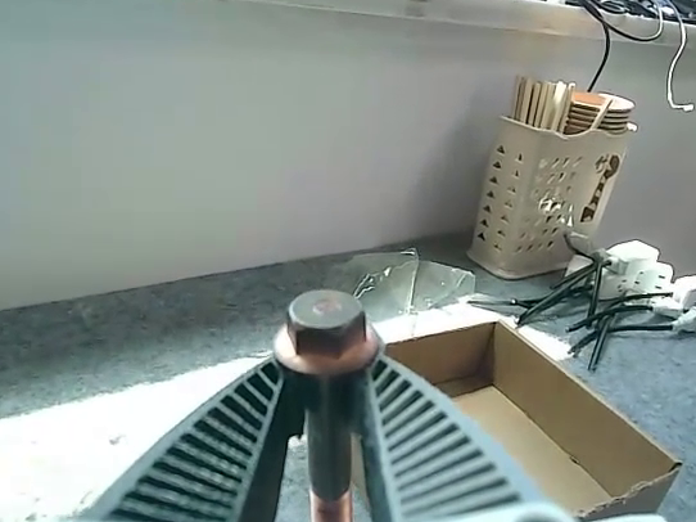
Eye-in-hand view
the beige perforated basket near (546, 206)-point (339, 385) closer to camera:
Point (339, 385).
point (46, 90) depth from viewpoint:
40.8 centimeters.
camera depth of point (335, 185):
58.0 centimeters.
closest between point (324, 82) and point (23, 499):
Point (23, 499).
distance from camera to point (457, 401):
43.0 centimeters.
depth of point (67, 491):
31.3 centimeters.
